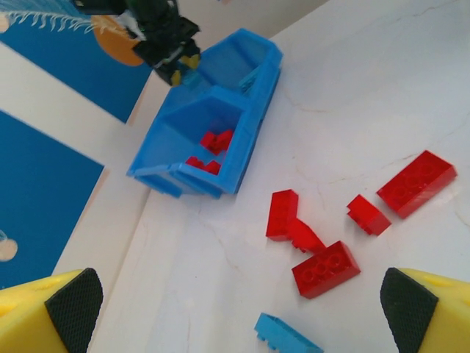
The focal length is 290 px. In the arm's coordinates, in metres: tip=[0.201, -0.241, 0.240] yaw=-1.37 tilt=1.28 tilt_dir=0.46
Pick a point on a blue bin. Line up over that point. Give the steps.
Blue bin: at (224, 95)
Spot straight below the gripper: below the picture
Gap right in the picture ≈ -0.134 m
Gap up in the picture ≈ 0.390 m
Picture right, in the arm's axes = (cos(yaw), sin(yaw)) = (cos(-1.37), sin(-1.37)) = (0.199, -0.980)
Picture up, in the arm's axes = (-sin(yaw), cos(yaw)) = (0.980, 0.199)
Move = gap right × picture right + gap up × picture up = -0.134 × (0.199, -0.980) + 0.390 × (0.980, 0.199) = (0.356, 0.209) m
New position = tip + move = (0.201, -0.241) + (0.356, 0.209) = (0.557, -0.032) m
Length of the move = √(0.356² + 0.209²) = 0.413 m
Already lined up (within 0.02 m)? 0.413 ≥ 0.02, so no
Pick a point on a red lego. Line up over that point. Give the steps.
Red lego: at (428, 174)
Spot straight below the gripper: below the picture
Gap right in the picture ≈ 0.061 m
Gap up in the picture ≈ 0.145 m
Picture right, in the arm's axes = (cos(yaw), sin(yaw)) = (cos(-1.37), sin(-1.37)) = (0.199, -0.980)
Picture up, in the arm's axes = (-sin(yaw), cos(yaw)) = (0.980, 0.199)
Move = gap right × picture right + gap up × picture up = 0.061 × (0.199, -0.980) + 0.145 × (0.980, 0.199) = (0.154, -0.031) m
New position = tip + move = (0.201, -0.241) + (0.154, -0.031) = (0.355, -0.272) m
Length of the move = √(0.154² + (-0.031)²) = 0.157 m
Already lined up (within 0.02 m)? 0.157 ≥ 0.02, so no
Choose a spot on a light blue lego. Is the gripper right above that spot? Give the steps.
Light blue lego: at (283, 338)
Spot straight below the gripper: below the picture
Gap right in the picture ≈ -0.117 m
Gap up in the picture ≈ 0.033 m
Picture right, in the arm's axes = (cos(yaw), sin(yaw)) = (cos(-1.37), sin(-1.37)) = (0.199, -0.980)
Picture up, in the arm's axes = (-sin(yaw), cos(yaw)) = (0.980, 0.199)
Move = gap right × picture right + gap up × picture up = -0.117 × (0.199, -0.980) + 0.033 × (0.980, 0.199) = (0.009, 0.121) m
New position = tip + move = (0.201, -0.241) + (0.009, 0.121) = (0.210, -0.120) m
Length of the move = √(0.009² + 0.121²) = 0.121 m
Lined up (within 0.02 m)? 0.121 ≥ 0.02, so no
